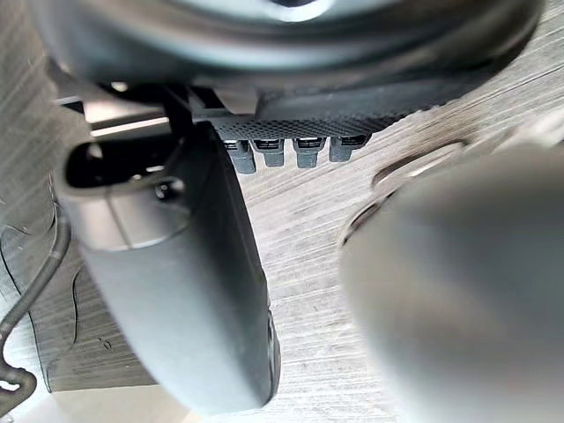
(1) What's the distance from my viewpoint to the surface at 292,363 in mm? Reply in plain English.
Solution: The surface at 292,363 sits 798 mm from the camera.
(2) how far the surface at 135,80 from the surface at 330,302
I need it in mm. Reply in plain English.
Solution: Measured point to point, the surface at 135,80 and the surface at 330,302 are 719 mm apart.
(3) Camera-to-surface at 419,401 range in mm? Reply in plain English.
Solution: The distance between the lens and the surface at 419,401 is 158 mm.
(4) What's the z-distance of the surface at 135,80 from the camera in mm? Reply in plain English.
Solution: From where the picture was taken, the surface at 135,80 is about 47 mm away.
